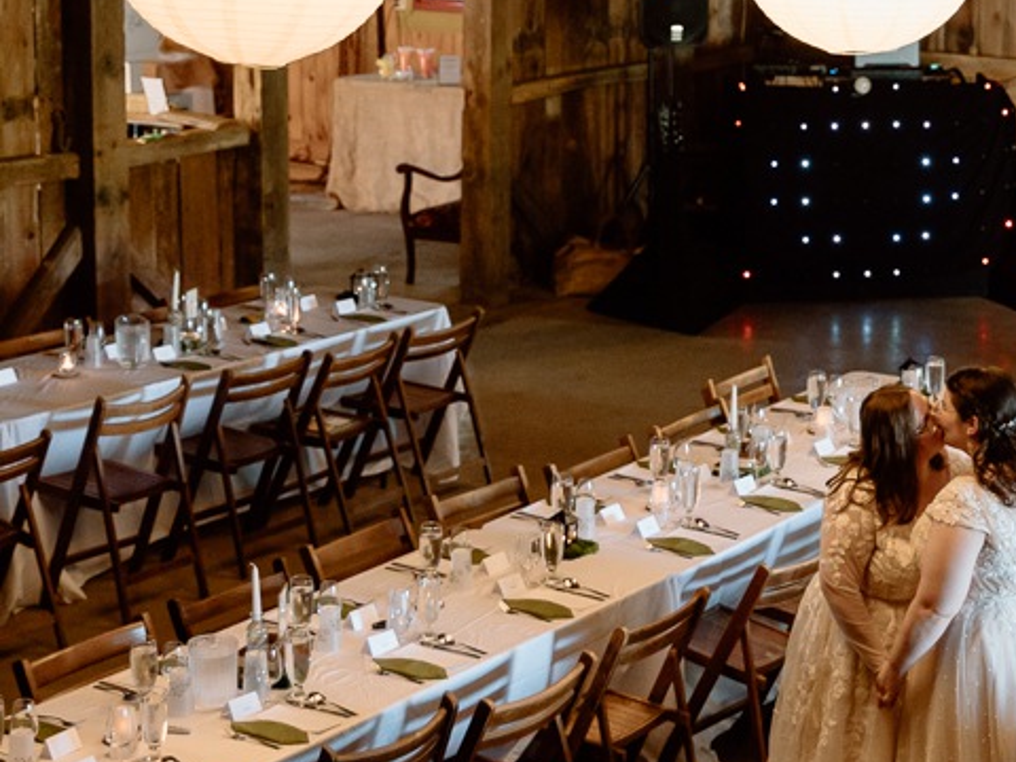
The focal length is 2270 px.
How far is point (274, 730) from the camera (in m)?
5.484
